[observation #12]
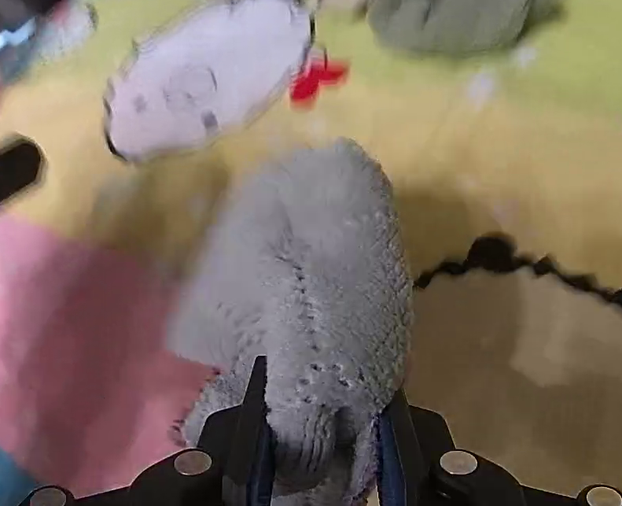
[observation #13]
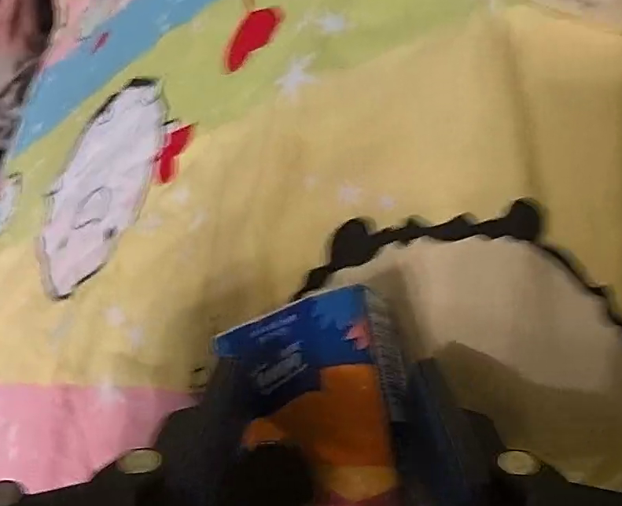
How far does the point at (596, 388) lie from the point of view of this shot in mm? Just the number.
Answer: 97
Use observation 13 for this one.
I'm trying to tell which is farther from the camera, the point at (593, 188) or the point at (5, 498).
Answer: point at (593, 188)
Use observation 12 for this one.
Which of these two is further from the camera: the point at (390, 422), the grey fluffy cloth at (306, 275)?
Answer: grey fluffy cloth at (306, 275)
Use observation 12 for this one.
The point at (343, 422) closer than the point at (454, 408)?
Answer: yep
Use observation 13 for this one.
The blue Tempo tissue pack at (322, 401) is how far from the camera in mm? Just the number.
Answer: 115
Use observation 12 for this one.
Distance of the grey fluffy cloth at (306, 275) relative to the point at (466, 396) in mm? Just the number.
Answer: 79
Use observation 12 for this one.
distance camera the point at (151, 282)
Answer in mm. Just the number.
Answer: 222
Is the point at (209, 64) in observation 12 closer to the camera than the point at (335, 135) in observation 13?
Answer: nope
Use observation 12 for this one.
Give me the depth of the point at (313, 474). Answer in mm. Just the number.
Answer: 95
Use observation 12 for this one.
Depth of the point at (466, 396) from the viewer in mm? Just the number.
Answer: 154
